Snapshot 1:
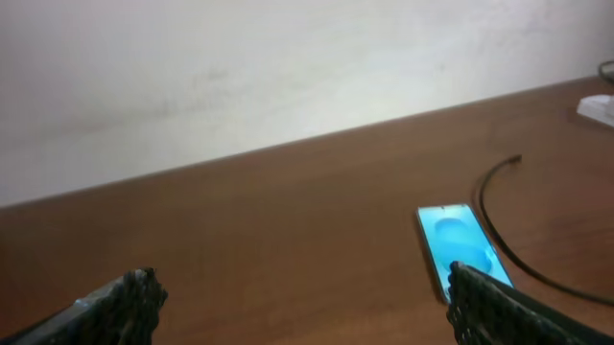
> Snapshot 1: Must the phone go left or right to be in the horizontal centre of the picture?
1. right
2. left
2. left
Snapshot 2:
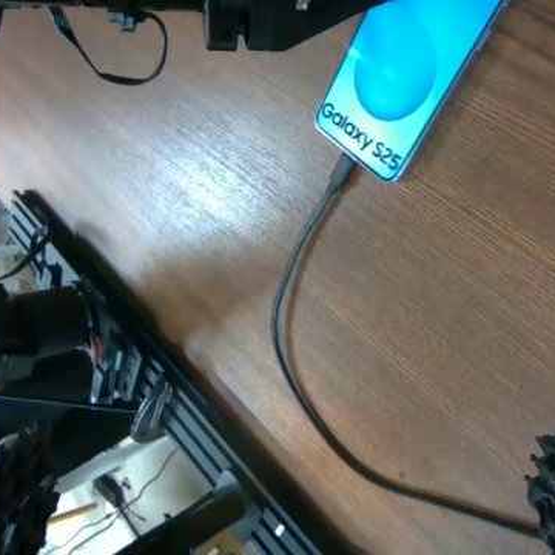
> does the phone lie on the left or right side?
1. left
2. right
2. right
